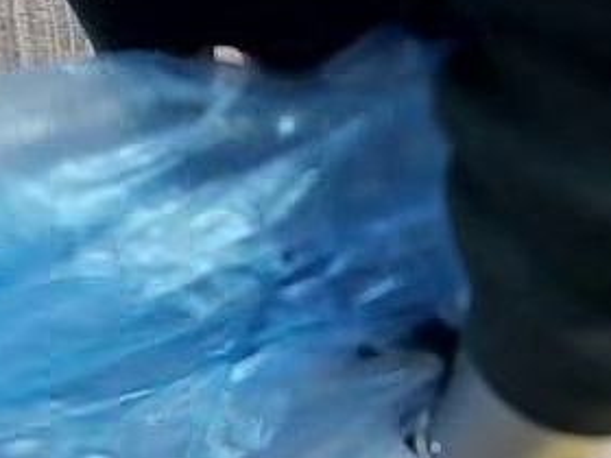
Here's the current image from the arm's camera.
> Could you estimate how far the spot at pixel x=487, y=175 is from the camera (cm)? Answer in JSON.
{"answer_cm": 7.0}
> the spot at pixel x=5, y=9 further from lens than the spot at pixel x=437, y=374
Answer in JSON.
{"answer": true}
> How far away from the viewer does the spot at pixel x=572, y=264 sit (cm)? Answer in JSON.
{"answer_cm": 6.8}
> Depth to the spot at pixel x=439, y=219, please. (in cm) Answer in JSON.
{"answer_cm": 9.4}
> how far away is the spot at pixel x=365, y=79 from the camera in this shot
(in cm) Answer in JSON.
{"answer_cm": 9.9}
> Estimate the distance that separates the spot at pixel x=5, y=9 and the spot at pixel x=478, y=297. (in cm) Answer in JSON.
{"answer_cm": 68.8}
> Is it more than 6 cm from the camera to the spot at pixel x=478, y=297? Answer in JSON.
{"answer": true}
